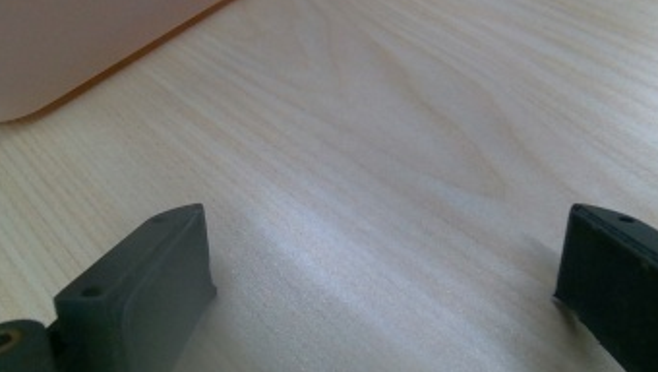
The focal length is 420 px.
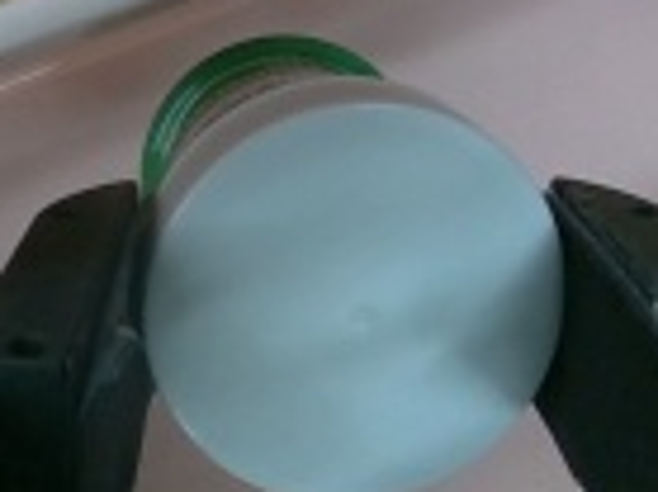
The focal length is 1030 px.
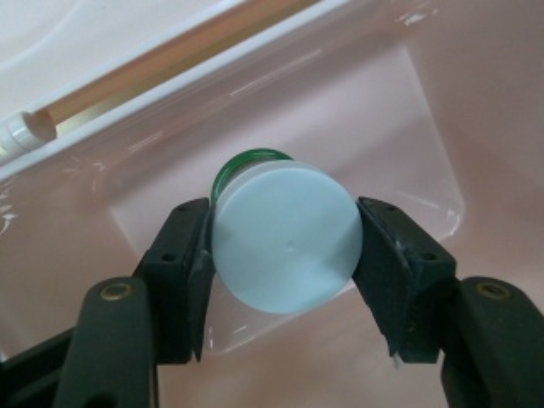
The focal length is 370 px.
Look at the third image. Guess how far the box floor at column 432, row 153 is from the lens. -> 9.6 inches
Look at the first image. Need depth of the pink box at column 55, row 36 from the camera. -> 6.7 inches
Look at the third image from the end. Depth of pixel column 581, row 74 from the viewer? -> 6.6 inches
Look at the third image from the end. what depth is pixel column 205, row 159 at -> 6.5 inches
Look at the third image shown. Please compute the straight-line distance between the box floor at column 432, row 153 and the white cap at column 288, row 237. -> 7.2 inches
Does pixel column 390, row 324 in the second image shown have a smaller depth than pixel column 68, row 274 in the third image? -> yes
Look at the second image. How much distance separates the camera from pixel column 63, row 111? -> 7.3 inches
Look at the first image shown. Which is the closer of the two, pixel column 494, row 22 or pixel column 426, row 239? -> pixel column 426, row 239
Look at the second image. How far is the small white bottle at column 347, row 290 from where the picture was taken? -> 3.7 inches
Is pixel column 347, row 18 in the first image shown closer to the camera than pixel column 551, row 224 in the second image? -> no
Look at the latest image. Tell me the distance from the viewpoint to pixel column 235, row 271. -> 3.7 inches
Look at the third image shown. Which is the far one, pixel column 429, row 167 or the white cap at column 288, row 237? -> pixel column 429, row 167
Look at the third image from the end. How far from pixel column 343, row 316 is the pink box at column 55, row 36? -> 6.1 inches
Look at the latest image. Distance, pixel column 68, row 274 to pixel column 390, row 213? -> 5.1 inches
